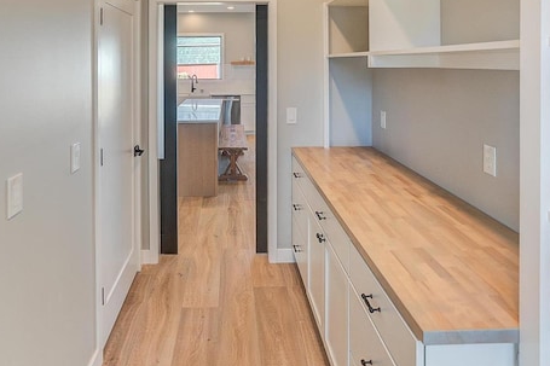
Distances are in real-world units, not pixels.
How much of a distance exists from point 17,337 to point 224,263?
8.36 feet

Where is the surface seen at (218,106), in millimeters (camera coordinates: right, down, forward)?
(-850, -1139, 7910)

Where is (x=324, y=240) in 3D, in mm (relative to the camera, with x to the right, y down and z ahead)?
(234, 275, 2561)

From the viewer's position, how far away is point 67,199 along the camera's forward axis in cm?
210

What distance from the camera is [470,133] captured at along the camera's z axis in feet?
7.57

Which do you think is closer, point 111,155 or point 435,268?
point 435,268

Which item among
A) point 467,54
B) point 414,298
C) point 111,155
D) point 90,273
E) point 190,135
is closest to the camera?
point 414,298

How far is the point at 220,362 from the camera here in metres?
2.67

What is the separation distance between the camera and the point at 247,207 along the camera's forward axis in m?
5.94

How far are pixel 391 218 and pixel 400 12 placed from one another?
1141mm

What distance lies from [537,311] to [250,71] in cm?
1012

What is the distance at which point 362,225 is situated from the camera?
1967 millimetres

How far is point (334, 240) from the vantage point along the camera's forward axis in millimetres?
2310

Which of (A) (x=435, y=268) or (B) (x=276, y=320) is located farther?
(B) (x=276, y=320)

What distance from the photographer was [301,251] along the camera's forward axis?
3.48m

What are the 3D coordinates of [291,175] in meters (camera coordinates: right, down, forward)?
(0.13, -0.06, 4.06)

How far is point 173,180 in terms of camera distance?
13.4ft

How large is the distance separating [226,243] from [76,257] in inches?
94.6

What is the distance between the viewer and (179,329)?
9.93 feet

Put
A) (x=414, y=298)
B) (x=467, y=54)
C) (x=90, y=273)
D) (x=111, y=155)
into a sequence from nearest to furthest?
(x=414, y=298) → (x=467, y=54) → (x=90, y=273) → (x=111, y=155)

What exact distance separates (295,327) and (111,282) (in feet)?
3.54

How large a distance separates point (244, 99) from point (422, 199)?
9052 millimetres

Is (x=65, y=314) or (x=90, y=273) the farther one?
(x=90, y=273)
